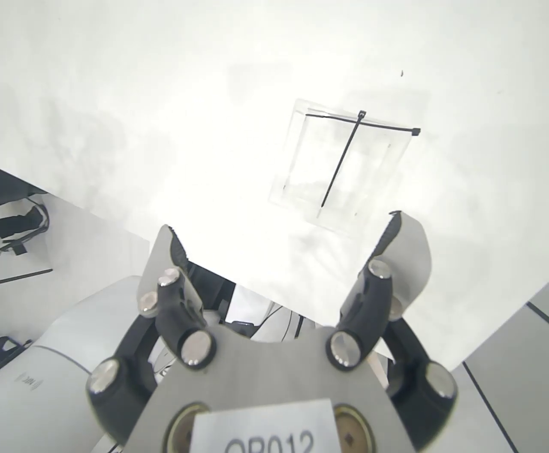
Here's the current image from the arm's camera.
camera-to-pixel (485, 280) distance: 7.5 inches
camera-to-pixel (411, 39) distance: 6.2 inches
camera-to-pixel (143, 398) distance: 2.4 inches
